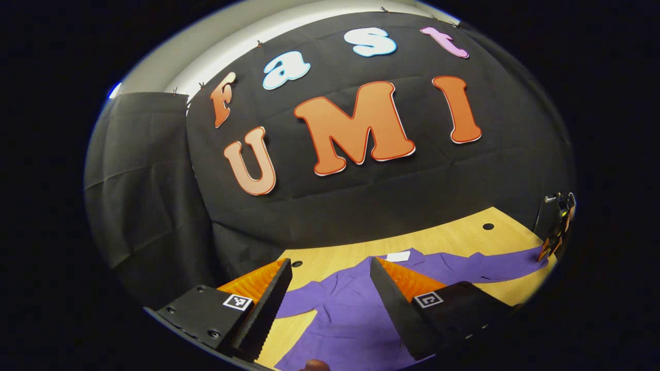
Prompt: What's the camera's distance to the spot at <399, 262>?
Response: roughly 50.9 centimetres

Prompt: please estimate depth for the spot at <311, 133>
Response: roughly 58.6 centimetres

Prompt: Judge whether the spot at <430, 188> lies more than 70 centimetres away from the camera. True or false?
Response: false

Prompt: Camera distance of the spot at <306, 294>?
Response: roughly 47.4 centimetres

Prompt: Please determine whether the spot at <382, 172> is closer to the camera than the spot at <234, 204>. True or false?
Response: true

Prompt: Depth estimate for the spot at <306, 252>, please.
Response: roughly 82.0 centimetres

Prompt: For the log: distance between the spot at <399, 262> and the spot at <311, 133>?
Response: roughly 63.4 centimetres

Prompt: Distance from the spot at <430, 188> to the spot at <306, 252>?
Response: roughly 69.8 centimetres

